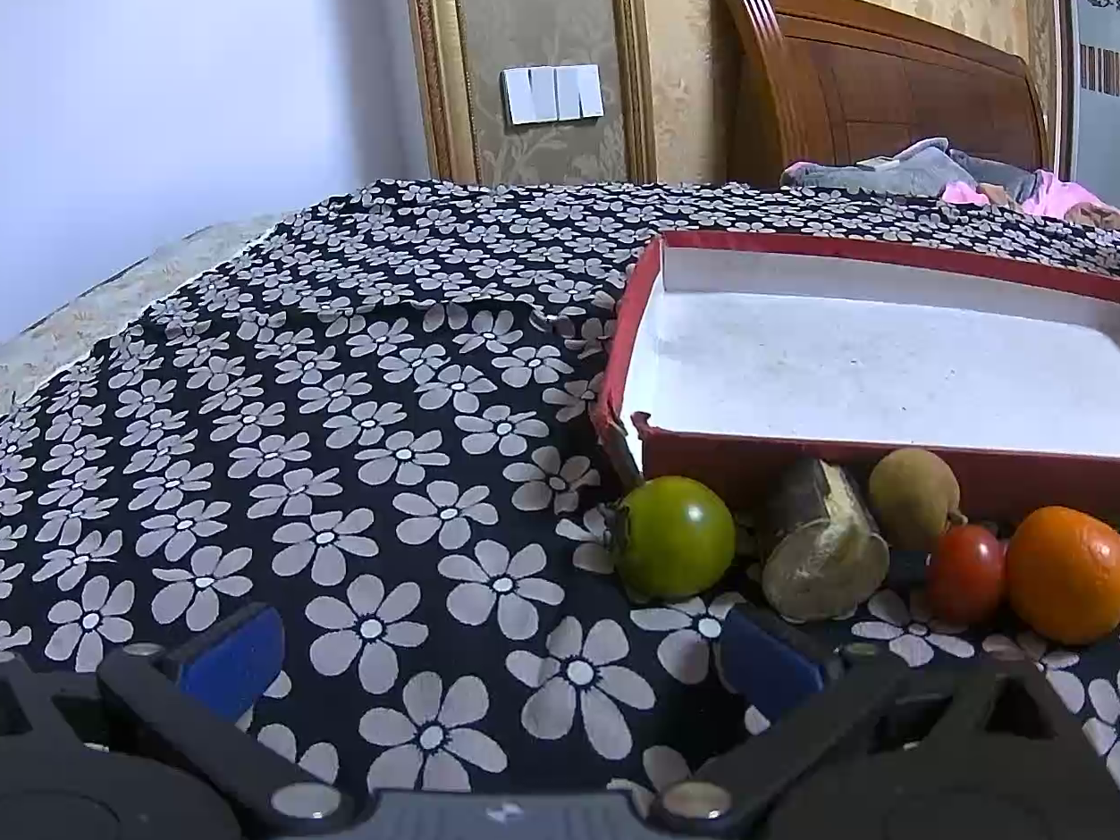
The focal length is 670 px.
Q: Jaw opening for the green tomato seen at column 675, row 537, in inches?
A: Looks like 1.3 in.
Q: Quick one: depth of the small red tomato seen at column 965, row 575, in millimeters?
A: The depth is 143 mm.
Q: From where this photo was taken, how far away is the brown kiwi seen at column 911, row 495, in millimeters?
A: The depth is 152 mm.
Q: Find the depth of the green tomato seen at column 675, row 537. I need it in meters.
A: 0.165 m, roughly.
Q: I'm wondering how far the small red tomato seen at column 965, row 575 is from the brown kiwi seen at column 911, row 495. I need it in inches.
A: My estimate is 1.1 in.
